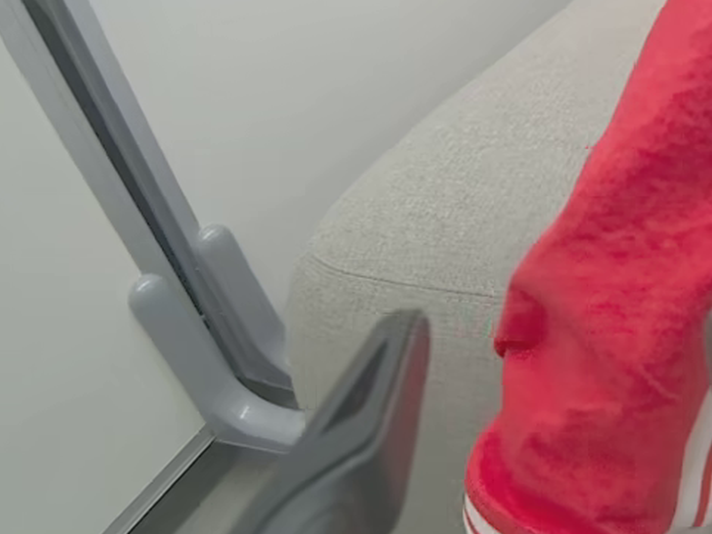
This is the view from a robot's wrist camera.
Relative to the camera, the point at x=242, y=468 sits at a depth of 0.830 meters.
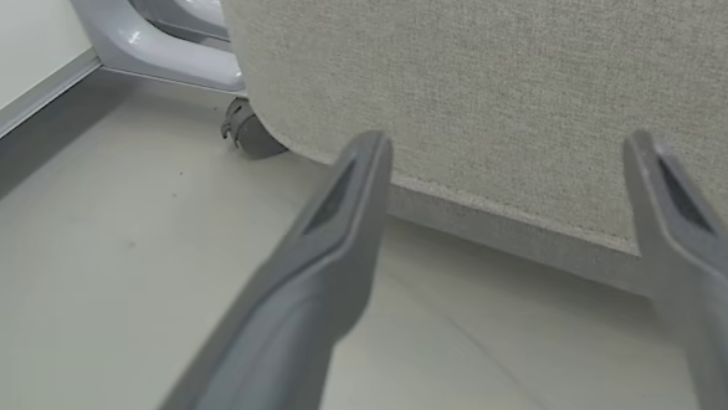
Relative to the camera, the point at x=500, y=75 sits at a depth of 0.274 meters.
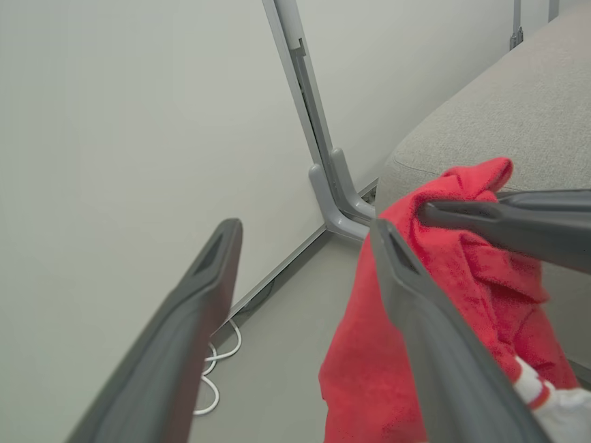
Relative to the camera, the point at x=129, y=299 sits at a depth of 0.590 meters.
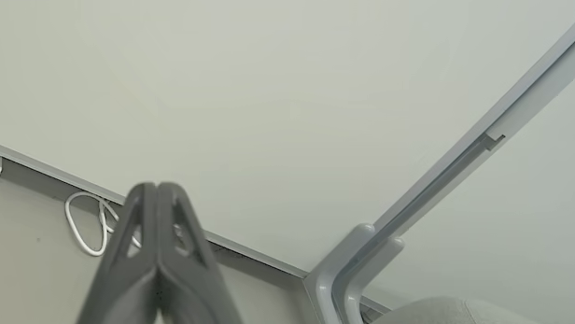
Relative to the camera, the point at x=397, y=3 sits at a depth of 0.722 meters.
